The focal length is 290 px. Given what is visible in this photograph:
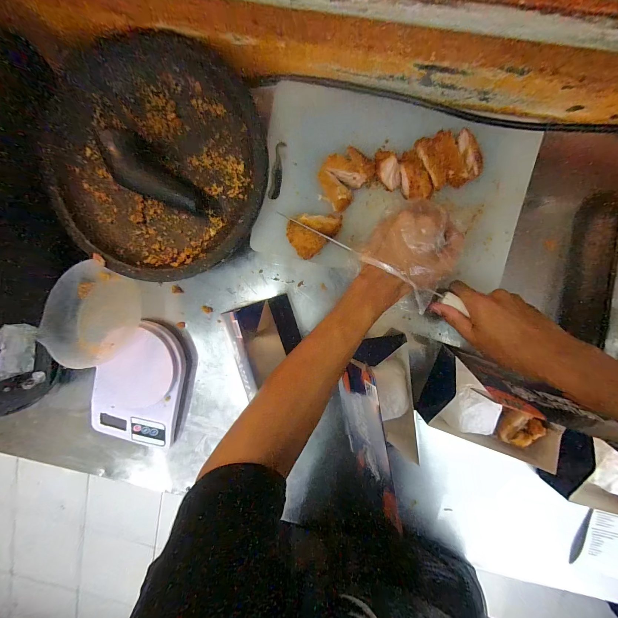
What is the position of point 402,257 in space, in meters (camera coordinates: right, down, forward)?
(0.100, -0.056, 0.309)

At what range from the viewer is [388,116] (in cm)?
38.2

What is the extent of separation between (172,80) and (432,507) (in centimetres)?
71.7

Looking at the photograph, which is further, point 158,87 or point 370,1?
point 158,87

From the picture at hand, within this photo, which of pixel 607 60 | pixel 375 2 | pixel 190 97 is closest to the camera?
pixel 375 2

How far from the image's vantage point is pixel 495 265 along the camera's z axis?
0.389 meters

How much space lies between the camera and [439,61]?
1.041 feet

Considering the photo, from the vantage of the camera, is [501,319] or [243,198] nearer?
[501,319]

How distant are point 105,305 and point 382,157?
467mm

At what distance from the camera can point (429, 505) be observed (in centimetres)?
45.2

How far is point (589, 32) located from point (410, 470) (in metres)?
0.552

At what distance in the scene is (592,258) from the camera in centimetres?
40.5

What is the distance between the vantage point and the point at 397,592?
15.65 inches

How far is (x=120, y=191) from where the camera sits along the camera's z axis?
0.398 metres

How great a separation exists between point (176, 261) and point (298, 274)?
170 mm

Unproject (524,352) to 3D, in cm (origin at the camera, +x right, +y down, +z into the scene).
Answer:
(21.7, 4.4, 28.8)

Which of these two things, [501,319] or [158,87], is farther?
[158,87]

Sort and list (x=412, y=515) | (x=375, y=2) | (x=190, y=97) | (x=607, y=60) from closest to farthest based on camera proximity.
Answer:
(x=375, y=2), (x=607, y=60), (x=190, y=97), (x=412, y=515)

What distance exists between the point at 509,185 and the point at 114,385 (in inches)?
25.11

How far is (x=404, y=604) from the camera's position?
390mm

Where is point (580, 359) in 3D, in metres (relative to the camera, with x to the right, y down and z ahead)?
(0.255, 0.048, 0.270)

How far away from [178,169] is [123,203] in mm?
93

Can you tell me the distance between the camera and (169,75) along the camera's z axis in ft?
1.208
